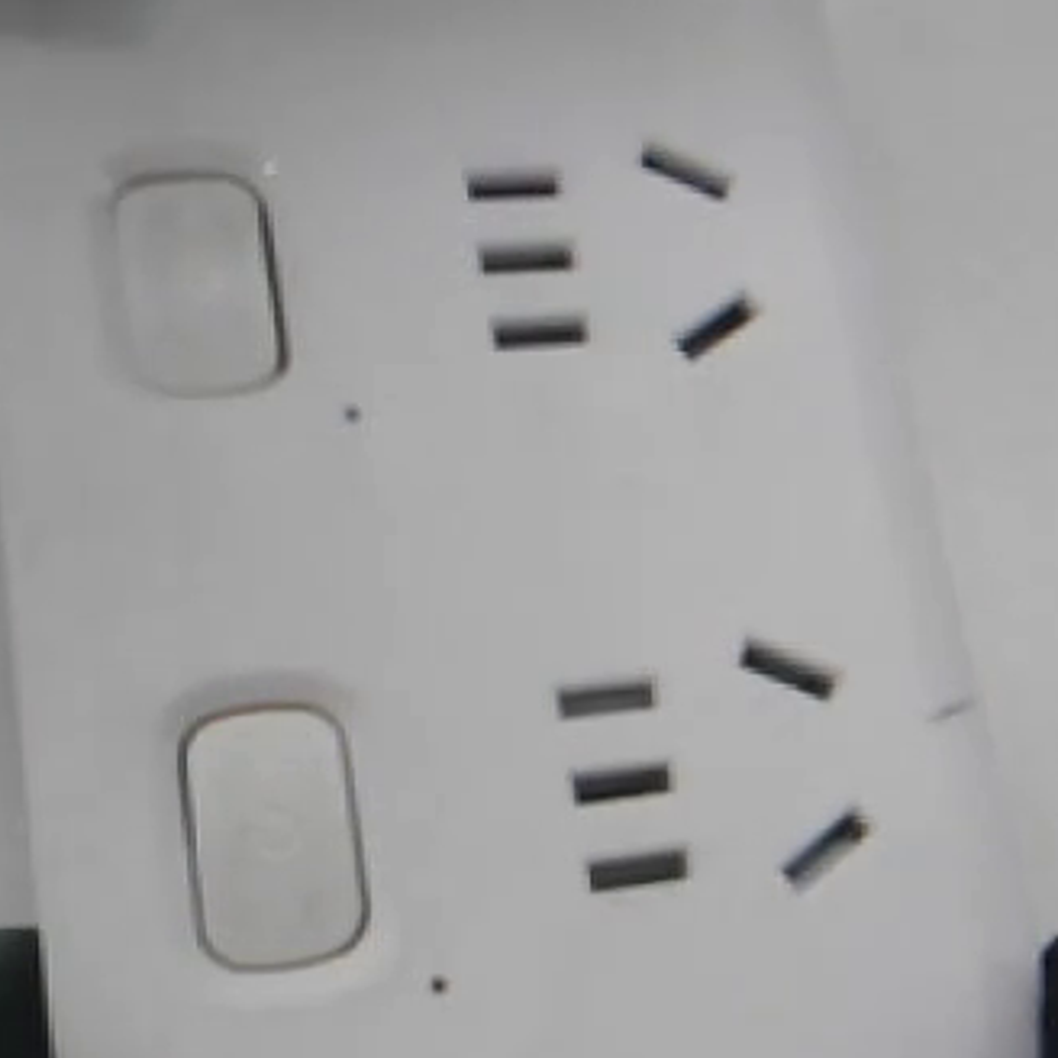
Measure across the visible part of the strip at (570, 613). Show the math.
Physical size ≈ 6.4 cm
Edges: (19, 675), (939, 573)
Size in the image = √((939 - 19)² + (675 - 573)²) = 926 px
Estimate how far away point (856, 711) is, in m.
0.110
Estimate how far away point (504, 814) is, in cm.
10.3
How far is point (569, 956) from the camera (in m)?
0.100
